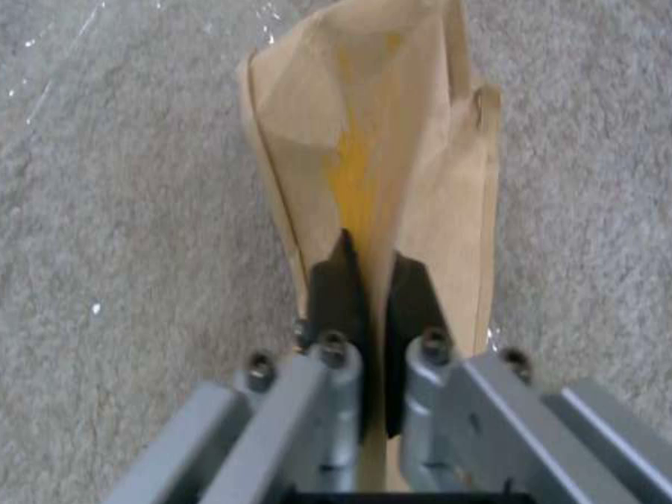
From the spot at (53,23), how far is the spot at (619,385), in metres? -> Looks like 0.326 metres.
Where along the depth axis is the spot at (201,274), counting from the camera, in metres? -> 0.182 metres, roughly.
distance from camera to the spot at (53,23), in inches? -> I'd say 7.5 inches.
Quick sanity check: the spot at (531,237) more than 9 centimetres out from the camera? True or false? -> True
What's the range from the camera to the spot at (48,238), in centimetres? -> Around 17.9 centimetres.
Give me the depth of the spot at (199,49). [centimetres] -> It's 19.4 centimetres away.
